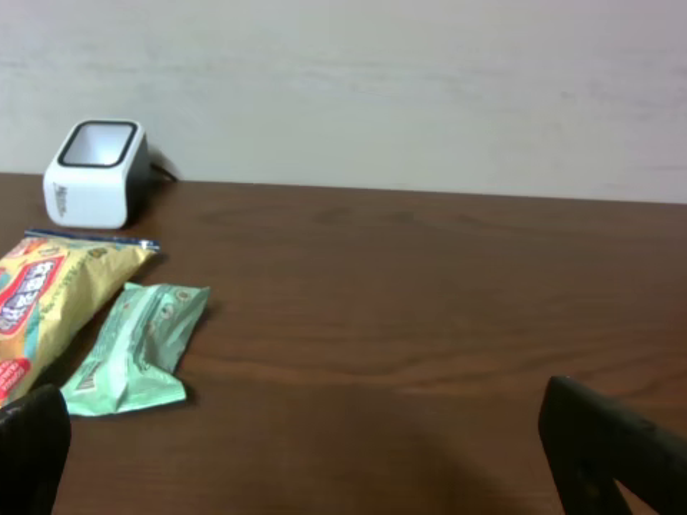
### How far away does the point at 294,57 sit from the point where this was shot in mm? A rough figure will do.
around 538 mm

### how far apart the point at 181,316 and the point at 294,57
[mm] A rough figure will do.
around 355 mm

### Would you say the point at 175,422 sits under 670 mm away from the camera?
yes

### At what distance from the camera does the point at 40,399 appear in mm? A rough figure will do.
around 81 mm

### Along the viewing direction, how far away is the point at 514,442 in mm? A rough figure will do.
around 296 mm

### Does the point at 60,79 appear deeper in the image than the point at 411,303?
yes

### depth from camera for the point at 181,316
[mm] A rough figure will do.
around 324 mm

